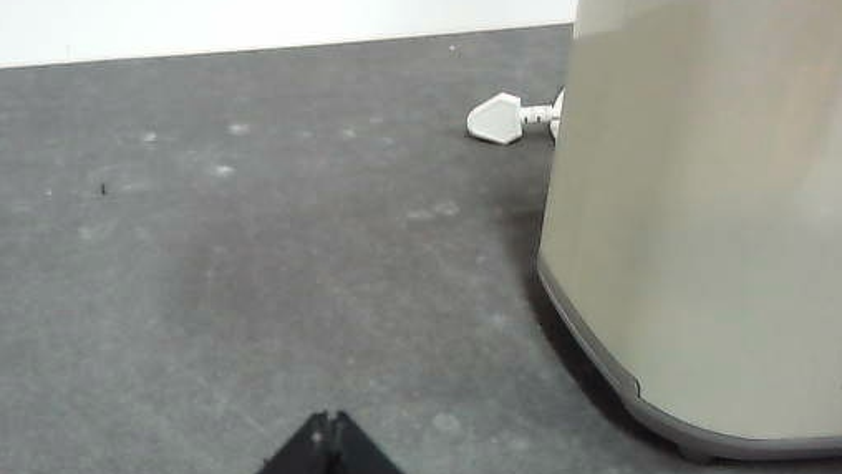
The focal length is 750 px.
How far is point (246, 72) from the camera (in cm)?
66.2
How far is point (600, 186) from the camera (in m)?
0.275
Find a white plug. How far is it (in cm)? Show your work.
Pixel: (499, 118)
Edges: (514, 96), (517, 140)
Size in pixels = sqrt((517 - 514)^2 + (140 - 96)^2) = 44 px
Real size: about 3.0 cm
Depth = focal length * real size / size in pixels = 750 * 3.0 / 44 = 51.1 cm
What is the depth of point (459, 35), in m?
0.733
